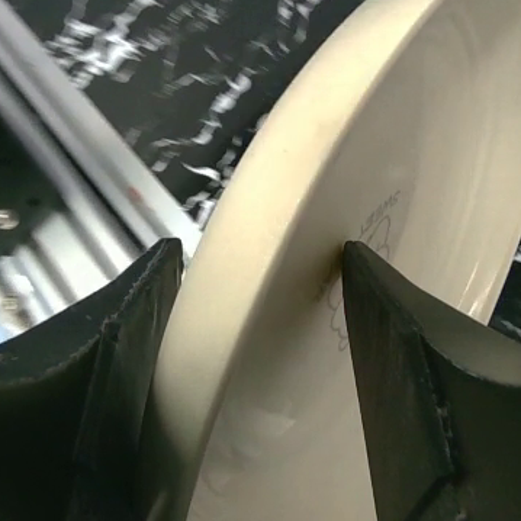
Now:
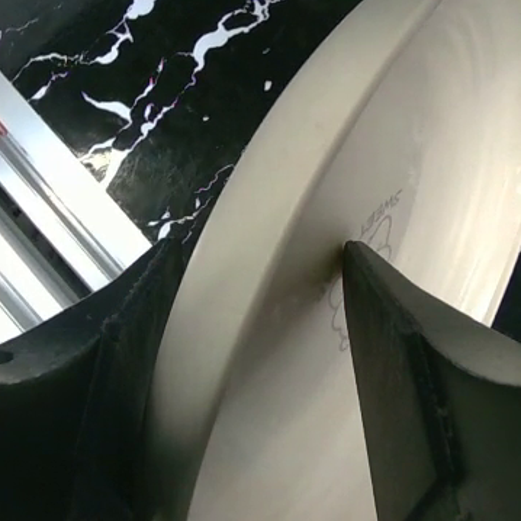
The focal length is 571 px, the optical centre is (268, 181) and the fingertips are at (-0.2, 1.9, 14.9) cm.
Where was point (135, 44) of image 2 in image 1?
[221, 128]
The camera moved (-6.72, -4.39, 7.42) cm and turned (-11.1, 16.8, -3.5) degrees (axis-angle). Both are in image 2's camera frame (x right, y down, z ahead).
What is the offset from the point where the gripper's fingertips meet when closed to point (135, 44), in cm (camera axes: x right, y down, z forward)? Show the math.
In image 1: (221, 128)
Lens distortion: small
Corrected for the turn = (221, 128) rotated by (11.1, -16.8, 3.5) degrees = (44, -5)
Disparity in x = 44 - 135 = -91 px
Pixels from centre = 44 - 268 = -224 px
Depth = (focal length * move right - pixels from centre * move ahead) / disparity = (571 * (-6.72) - (-224) * 7.42) / (-91) = (-3837.12 - (-1662.08)) / (-91) = -2175.04 / (-91) = 23.9 cm
Right of the camera = (x - centre x) * depth / focal length = (135 - 268) * 23.9 / 571 = -5.6 cm
Down from the camera = (y - centre y) * depth / focal length = (44 - 181) * 23.9 / 571 = -5.7 cm
From the fingertips = (right, down, depth) - fingertips = (-5.6, -5.7, 23.9) - (-0.2, 1.9, 14.9) = (-5.4, -7.6, 9.0) cm
Between the fingers? no
